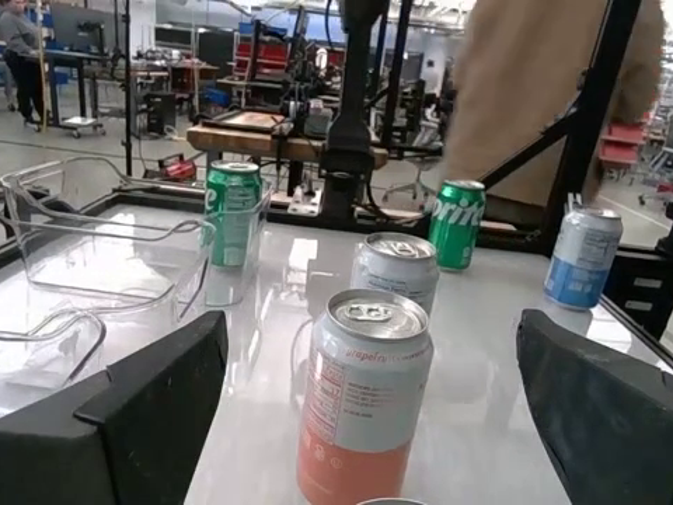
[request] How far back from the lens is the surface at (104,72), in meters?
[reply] 3.887 meters
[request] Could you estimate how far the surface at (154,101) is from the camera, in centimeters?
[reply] 379.2 centimeters
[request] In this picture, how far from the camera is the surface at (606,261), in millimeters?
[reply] 569 millimeters
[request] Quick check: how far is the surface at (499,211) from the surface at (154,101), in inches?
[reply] 143.4 inches
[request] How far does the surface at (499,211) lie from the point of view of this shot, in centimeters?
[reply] 88.2 centimeters
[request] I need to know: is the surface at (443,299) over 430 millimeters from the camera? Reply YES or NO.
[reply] YES
